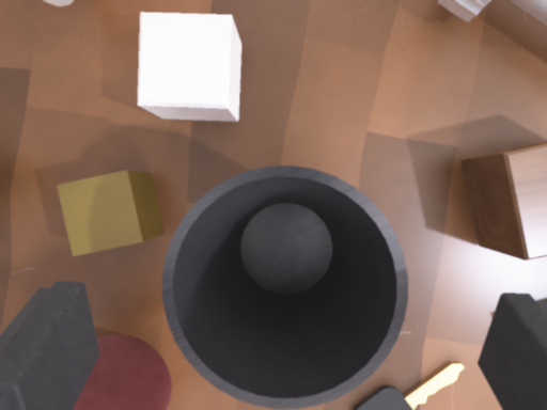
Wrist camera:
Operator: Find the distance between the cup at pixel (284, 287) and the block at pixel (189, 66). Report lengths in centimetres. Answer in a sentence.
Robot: The distance of the cup at pixel (284, 287) from the block at pixel (189, 66) is about 10.1 centimetres.
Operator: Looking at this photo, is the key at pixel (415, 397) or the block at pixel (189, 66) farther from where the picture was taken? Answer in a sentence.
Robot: Looking at the key at pixel (415, 397) and the block at pixel (189, 66), the one further back is the key.
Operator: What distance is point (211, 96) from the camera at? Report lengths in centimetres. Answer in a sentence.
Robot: The distance between the lens and point (211, 96) is 15.6 centimetres.
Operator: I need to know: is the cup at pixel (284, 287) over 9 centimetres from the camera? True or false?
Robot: true
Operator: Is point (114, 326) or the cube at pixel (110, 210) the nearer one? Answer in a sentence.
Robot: Between point (114, 326) and the cube at pixel (110, 210), the lens is nearest to the cube at pixel (110, 210).
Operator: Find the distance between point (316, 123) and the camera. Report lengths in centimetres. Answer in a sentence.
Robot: From where the picture was taken, point (316, 123) is about 18.9 centimetres away.
